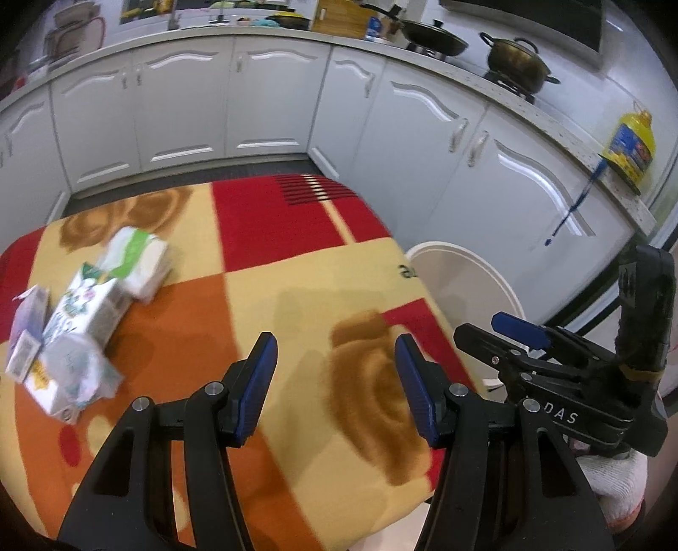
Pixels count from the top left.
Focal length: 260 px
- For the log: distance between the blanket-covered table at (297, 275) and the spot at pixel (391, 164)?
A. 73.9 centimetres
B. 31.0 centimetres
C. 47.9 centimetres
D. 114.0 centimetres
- A
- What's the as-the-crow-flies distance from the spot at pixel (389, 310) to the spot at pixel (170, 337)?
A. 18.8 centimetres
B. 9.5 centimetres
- A
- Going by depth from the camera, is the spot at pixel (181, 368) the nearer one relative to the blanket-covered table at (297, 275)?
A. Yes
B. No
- A
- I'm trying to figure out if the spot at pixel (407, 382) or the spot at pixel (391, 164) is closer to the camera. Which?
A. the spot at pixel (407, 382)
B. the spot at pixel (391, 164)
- A
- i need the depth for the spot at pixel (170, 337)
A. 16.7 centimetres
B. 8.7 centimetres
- A
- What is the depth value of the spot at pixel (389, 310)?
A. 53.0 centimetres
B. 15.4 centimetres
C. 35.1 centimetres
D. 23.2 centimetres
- D
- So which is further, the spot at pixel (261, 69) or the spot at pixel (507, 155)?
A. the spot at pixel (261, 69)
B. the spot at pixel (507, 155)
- A
